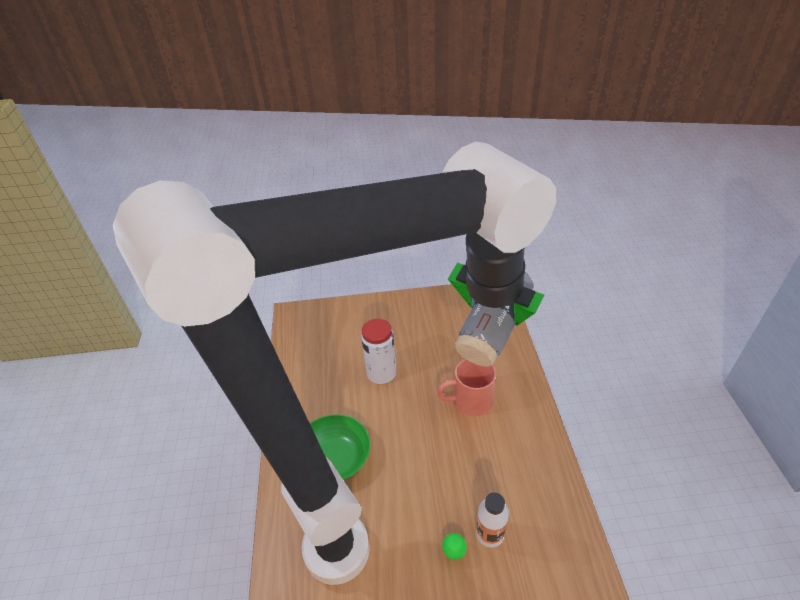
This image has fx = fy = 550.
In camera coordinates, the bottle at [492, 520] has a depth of 846 millimeters.
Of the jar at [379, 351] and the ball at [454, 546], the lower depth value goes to the ball.
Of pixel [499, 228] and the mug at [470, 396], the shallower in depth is pixel [499, 228].
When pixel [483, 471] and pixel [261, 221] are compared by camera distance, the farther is pixel [483, 471].
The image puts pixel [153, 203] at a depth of 415 millimeters.
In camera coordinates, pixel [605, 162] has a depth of 3062 millimeters.
